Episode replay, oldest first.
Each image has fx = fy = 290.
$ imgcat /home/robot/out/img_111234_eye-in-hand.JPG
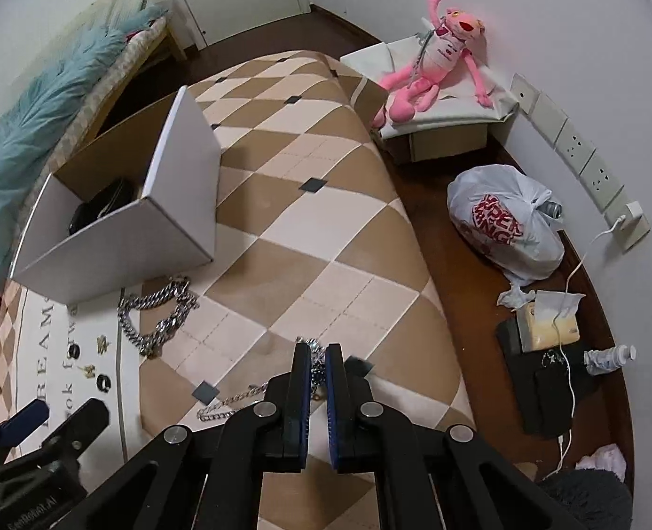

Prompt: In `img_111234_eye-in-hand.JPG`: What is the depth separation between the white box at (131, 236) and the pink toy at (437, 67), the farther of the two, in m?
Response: 0.436 meters

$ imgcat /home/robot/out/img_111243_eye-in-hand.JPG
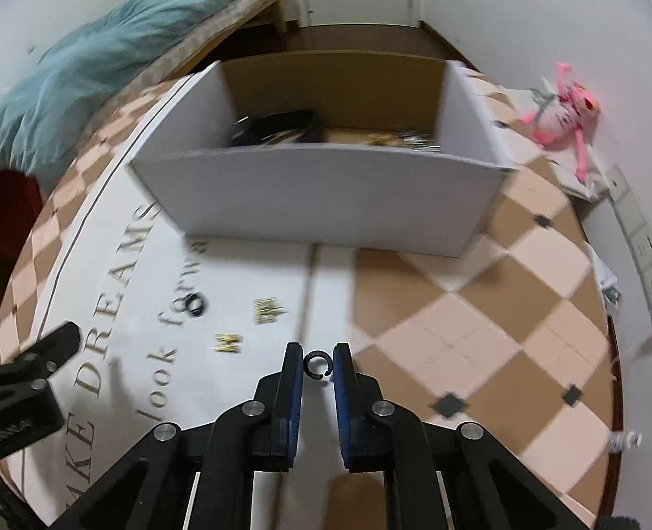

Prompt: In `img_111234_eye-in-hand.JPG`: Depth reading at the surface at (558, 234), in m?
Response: 0.510 meters

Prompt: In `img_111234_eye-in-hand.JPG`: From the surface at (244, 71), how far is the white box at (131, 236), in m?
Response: 0.290 meters

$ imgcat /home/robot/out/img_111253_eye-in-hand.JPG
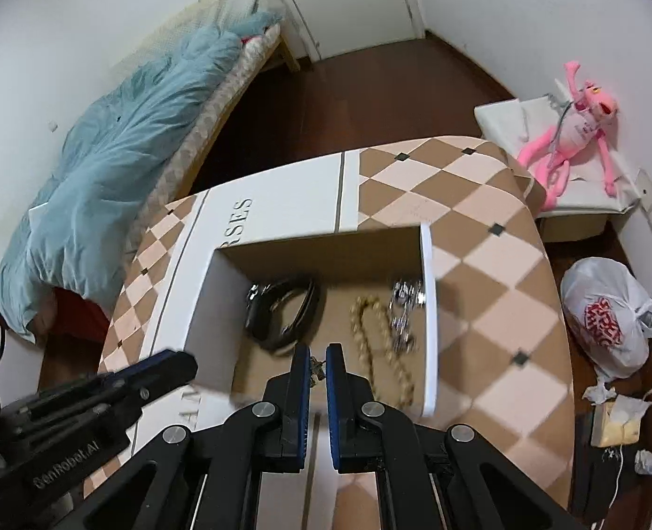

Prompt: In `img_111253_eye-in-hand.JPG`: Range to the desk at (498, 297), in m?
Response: 0.207 meters

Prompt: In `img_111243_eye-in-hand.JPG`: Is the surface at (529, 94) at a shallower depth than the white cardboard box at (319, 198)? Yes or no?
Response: No

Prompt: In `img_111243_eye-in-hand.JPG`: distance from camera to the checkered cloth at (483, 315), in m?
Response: 0.138 meters

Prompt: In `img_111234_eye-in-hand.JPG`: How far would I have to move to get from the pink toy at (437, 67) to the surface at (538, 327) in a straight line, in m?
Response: 0.645 meters

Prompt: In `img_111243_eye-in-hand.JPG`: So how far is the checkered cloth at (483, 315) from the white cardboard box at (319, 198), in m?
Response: 0.104 meters

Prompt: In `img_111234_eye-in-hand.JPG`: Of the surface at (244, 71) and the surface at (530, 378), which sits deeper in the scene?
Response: The surface at (530, 378)

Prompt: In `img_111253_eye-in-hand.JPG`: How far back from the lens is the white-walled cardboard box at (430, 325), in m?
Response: 0.148 meters

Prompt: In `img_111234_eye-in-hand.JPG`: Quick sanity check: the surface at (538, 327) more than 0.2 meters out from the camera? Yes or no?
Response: Yes

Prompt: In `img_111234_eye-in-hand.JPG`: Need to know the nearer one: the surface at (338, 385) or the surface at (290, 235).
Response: The surface at (338, 385)

